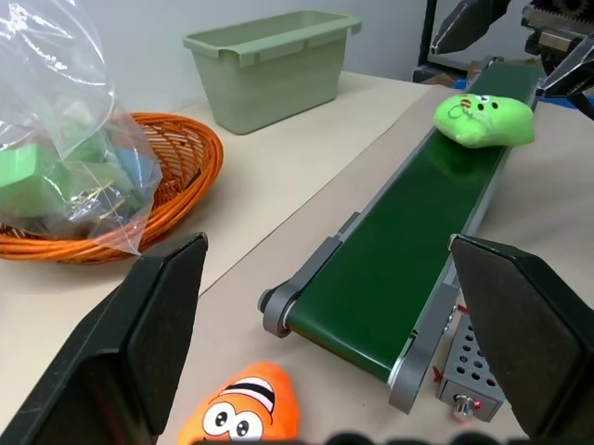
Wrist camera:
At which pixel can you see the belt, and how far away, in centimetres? (390,277), 26 cm
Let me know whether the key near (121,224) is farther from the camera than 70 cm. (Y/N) I can't answer that: there isn't a key in the photo.
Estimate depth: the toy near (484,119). 32 cm.
